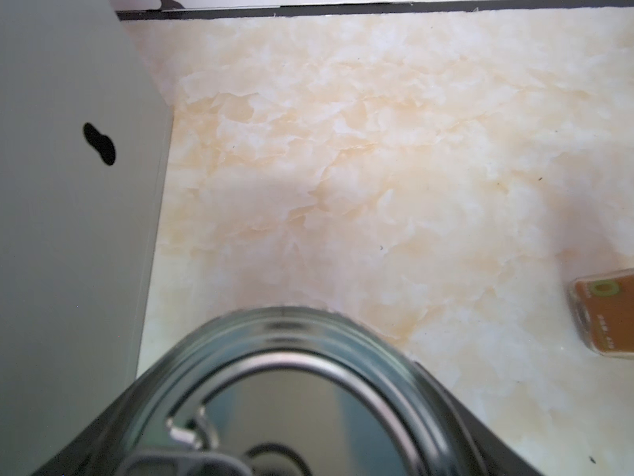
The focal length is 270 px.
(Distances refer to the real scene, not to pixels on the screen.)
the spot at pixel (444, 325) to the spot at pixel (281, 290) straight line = 10.4 cm
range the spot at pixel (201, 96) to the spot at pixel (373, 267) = 19.1 cm
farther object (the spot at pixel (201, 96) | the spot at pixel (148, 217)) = the spot at pixel (201, 96)
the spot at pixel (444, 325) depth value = 18.1 cm
